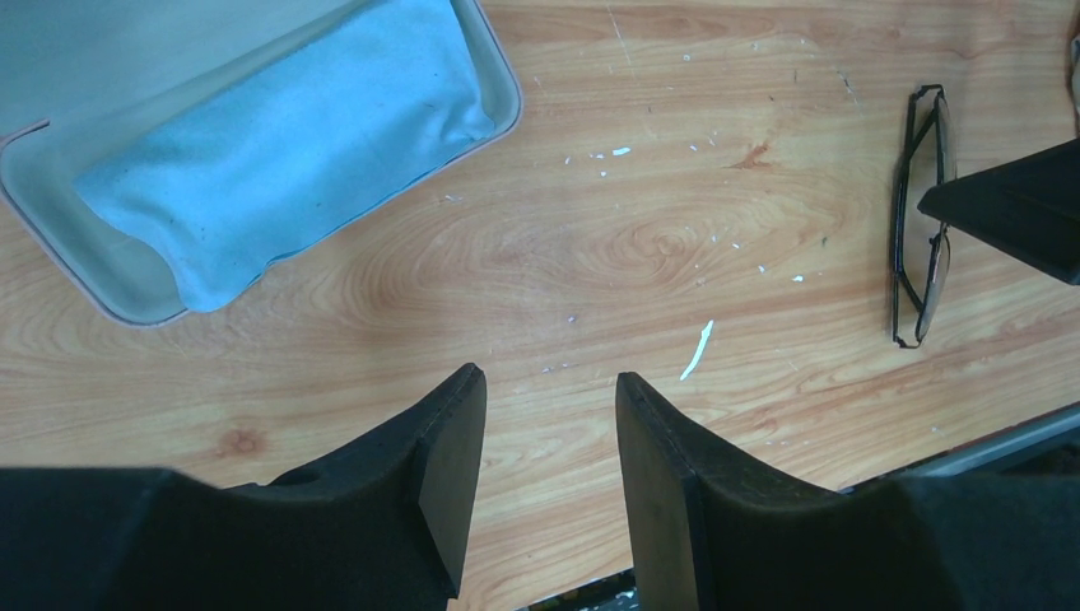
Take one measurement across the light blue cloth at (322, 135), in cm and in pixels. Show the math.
Real size: about 12.8 cm
Edge pixels: (147, 242), (466, 49)
Size in the image = sqrt((466 - 147)^2 + (242 - 49)^2) = 373 px
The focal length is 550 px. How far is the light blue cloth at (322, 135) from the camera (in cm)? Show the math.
Distance = focal length * real size / size in the image = 550 * 12.8 / 373 = 18.9 cm
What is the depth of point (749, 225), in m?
0.278
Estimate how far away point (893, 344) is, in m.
0.330
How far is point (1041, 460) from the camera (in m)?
0.398
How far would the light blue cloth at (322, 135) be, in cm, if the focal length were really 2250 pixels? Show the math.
Distance = focal length * real size / size in the image = 2250 * 12.8 / 373 = 77.2 cm
